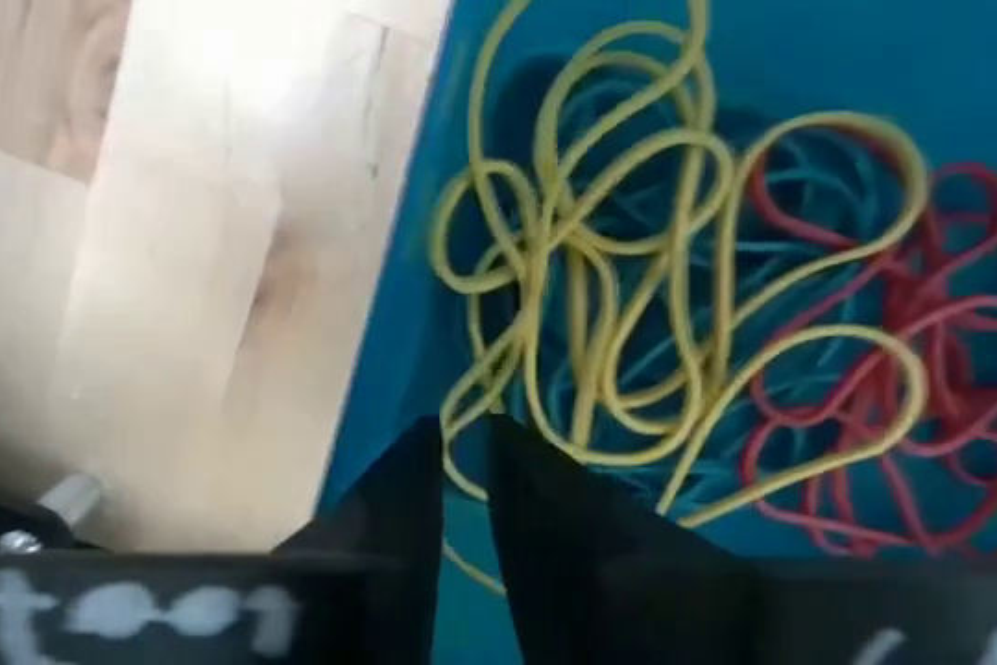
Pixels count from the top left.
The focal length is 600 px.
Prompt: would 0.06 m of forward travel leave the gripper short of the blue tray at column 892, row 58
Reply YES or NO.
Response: NO

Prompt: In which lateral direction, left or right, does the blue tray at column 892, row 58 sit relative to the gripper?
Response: right

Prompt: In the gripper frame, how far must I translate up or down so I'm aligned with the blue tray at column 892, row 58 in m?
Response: up: 0.068

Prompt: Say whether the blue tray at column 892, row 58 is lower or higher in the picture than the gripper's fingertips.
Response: higher

